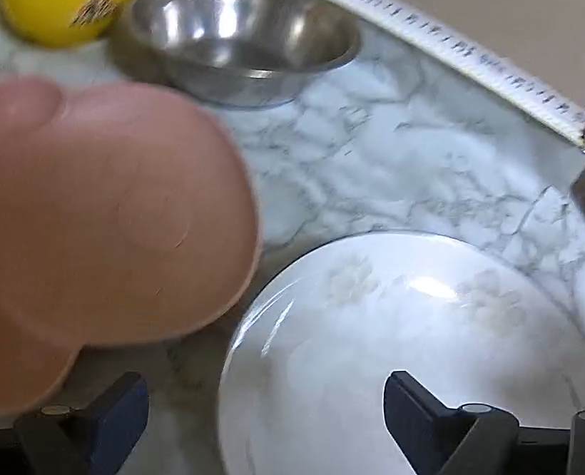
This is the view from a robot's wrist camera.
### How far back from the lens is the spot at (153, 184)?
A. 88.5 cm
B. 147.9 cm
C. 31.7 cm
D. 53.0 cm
C. 31.7 cm

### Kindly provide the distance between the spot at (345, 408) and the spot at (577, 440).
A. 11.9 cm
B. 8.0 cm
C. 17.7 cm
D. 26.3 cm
C. 17.7 cm

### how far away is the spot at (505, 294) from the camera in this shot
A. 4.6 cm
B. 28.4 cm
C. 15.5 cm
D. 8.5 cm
B. 28.4 cm

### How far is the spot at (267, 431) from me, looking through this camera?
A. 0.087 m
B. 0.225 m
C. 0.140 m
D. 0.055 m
B. 0.225 m

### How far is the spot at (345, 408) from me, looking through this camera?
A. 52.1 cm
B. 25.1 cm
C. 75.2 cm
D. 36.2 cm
B. 25.1 cm

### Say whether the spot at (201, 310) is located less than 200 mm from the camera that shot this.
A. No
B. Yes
A. No

